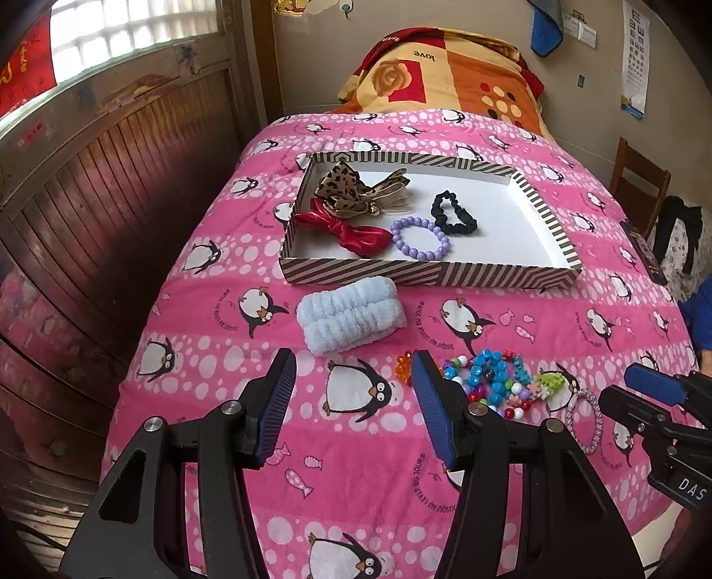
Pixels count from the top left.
From the camera, how far is the striped box lid at x=427, y=273, in inches? Tell me briefly. -> 9.5 inches or so.
From the camera, how far is the black scrunchie at x=454, y=214, in inches? Tell me briefly. -> 13.0 inches or so.
From the camera, how far is the orange patterned quilt at x=445, y=76, in inches? Tell me briefly. -> 19.7 inches or so.
From the camera, how far is the red bow at x=350, y=231, in inches? Tell me briefly. -> 11.1 inches or so.
From the camera, how far is the spot at x=563, y=350, in inches? Tell me briefly. -> 8.3 inches or so.
